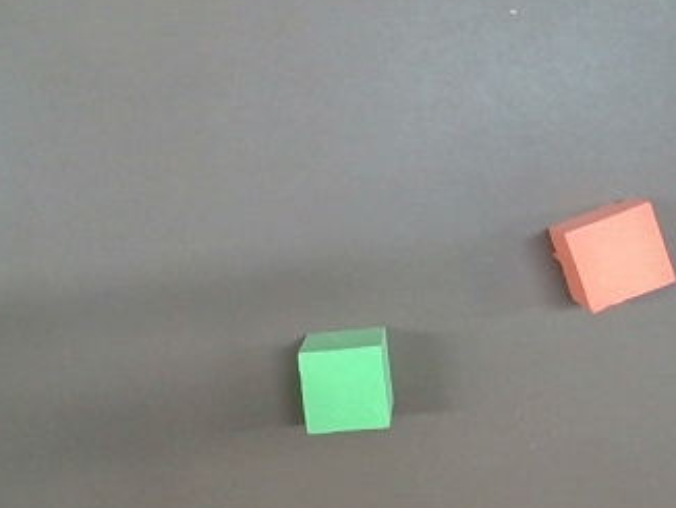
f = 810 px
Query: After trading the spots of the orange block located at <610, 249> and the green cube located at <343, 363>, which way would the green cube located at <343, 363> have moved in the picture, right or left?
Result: right
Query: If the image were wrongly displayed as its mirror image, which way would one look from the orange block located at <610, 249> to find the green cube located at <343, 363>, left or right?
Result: right
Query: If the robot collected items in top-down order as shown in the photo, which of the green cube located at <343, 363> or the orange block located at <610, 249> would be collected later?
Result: the green cube
